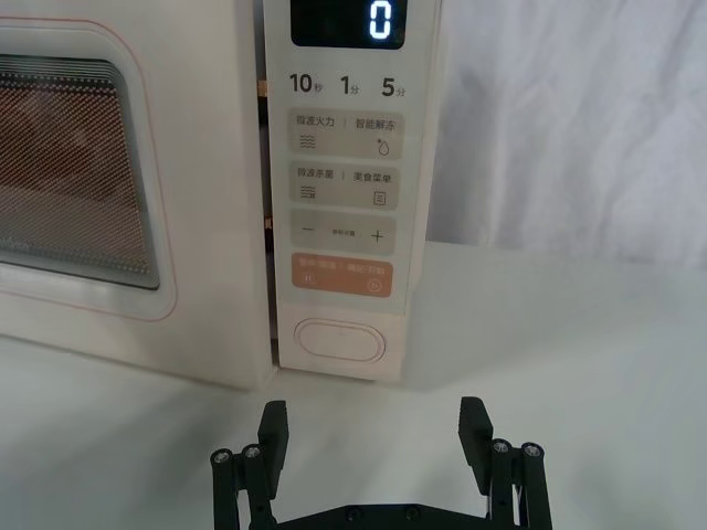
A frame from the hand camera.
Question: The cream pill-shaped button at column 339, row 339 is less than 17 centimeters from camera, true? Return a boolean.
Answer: false

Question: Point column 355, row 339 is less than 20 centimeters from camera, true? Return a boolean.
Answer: false

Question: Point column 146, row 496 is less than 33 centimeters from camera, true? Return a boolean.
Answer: true

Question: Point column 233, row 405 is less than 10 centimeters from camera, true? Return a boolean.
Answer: false

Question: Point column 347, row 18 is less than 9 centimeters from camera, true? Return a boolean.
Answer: false

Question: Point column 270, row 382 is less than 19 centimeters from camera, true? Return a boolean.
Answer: false

